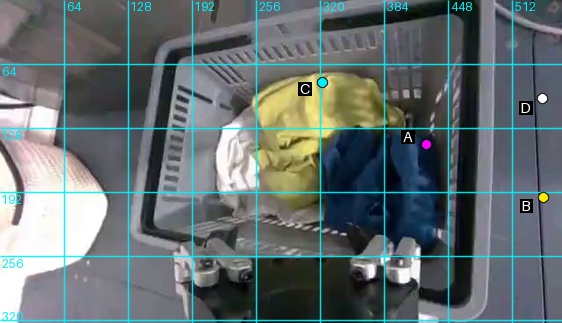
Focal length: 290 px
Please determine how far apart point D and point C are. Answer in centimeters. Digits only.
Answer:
30.3
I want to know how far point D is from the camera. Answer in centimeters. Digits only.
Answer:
39.9
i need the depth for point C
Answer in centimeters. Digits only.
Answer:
42.6
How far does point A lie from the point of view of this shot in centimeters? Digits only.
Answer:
36.9
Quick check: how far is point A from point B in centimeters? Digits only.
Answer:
17.8
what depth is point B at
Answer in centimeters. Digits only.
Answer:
38.2
